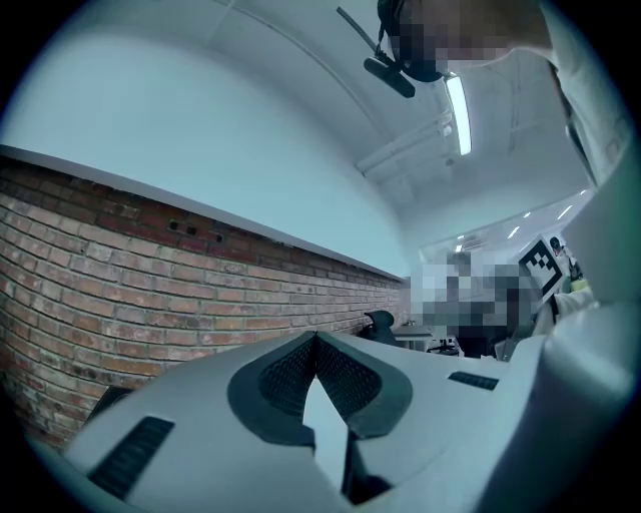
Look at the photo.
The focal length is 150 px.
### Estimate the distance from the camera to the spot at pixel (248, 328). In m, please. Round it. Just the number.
0.6

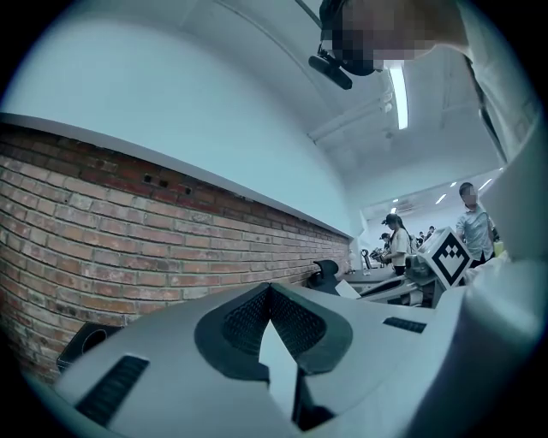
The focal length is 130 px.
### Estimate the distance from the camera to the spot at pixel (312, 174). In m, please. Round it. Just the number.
1.5

